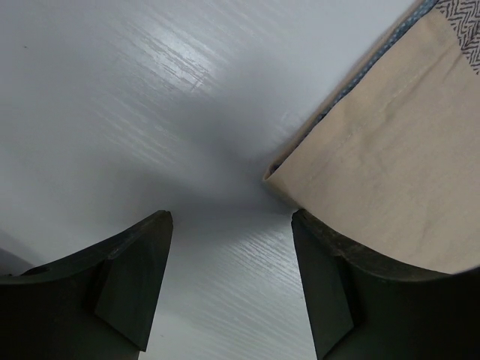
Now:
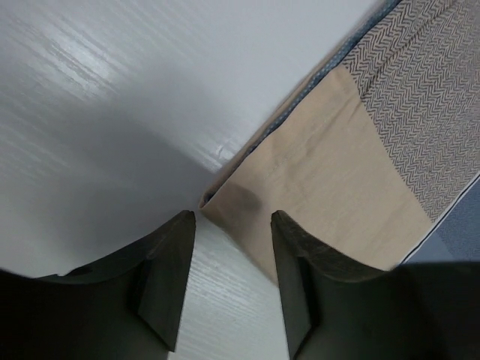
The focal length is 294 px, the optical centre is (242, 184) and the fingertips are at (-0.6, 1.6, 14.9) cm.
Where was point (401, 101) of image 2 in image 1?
out of view
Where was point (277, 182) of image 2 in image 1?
[350, 153]
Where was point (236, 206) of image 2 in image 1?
[302, 179]
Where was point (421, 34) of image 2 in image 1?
out of view
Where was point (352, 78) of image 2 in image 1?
[449, 24]
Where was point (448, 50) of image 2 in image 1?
out of view
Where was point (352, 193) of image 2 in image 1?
[448, 166]
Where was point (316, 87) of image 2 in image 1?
[400, 41]
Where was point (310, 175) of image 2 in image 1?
[390, 145]
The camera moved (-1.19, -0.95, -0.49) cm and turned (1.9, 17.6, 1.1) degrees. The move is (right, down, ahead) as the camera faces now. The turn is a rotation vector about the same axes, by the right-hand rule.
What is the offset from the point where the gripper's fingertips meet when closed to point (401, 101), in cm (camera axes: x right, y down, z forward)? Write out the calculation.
Same point in image 1: out of view, so can't triangulate
Estimated depth ≈ 16.7 cm
Right of the camera ≈ 9.2 cm
Down from the camera ≈ -4.7 cm
Offset = (right, down, depth) - fingertips = (9.2, -4.7, 16.7) - (-0.6, 1.6, 14.9) = (9.8, -6.3, 1.8) cm
Between the fingers? no
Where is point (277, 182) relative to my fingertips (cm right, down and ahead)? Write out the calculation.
Same point in image 1: (350, 153)
Lens distortion: small
Corrected for the turn = (350, 153) rotated by (-1.9, -17.6, -1.1) degrees = (255, 163)
Shift in x = 255 - 277 = -22 px
Pixels from centre = 255 - 242 = 13 px
Depth = (focal length * move right - pixels from centre * move ahead) / shift = (294 * (-1.19) - 13 * (-0.49)) / (-22) = (-349.86 - (-6.37)) / (-22) = -343.49 / (-22) = 15.6 cm
Right of the camera = (x - centre x) * depth / focal length = (277 - 242) * 15.6 / 294 = 1.9 cm
Down from the camera = (y - centre y) * depth / focal length = (182 - 184) * 15.6 / 294 = -0.1 cm
Offset = (right, down, depth) - fingertips = (1.9, -0.1, 15.6) - (-0.6, 1.6, 14.9) = (2.5, -1.7, 0.7) cm
Between the fingers? no
